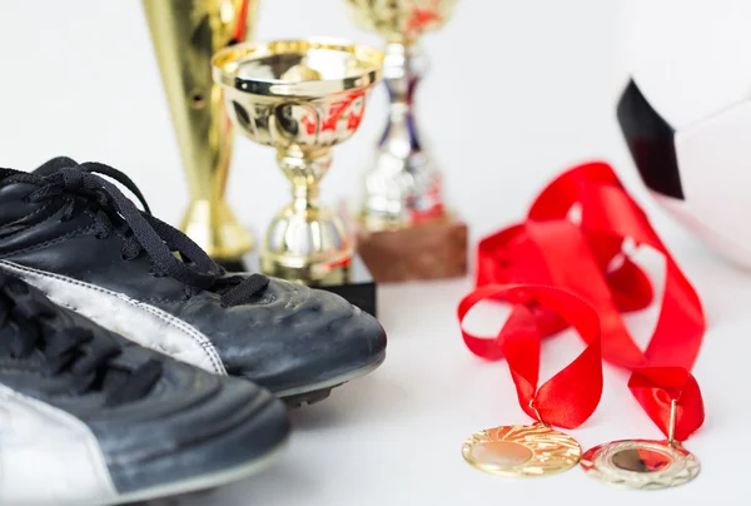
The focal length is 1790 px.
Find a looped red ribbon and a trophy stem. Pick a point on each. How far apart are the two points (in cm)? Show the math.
Looped red ribbon: at (606, 296), depth ~ 91.9 cm
Trophy stem: at (401, 153), depth ~ 99.6 cm
Difference across the image ~ 13.0 cm
Depth difference = 99.6 - 91.9 = 7.7 cm
Distance = sqrt(difference across the image**2 + depth difference**2) = sqrt(13.0**2 + 7.7**2) = 15.1 cm
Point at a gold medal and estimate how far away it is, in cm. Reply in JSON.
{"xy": [522, 451], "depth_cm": 79.3}
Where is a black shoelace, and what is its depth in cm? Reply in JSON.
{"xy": [139, 231], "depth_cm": 80.3}
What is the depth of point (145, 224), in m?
0.805
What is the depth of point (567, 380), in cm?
82.2
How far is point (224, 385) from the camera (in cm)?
73.7
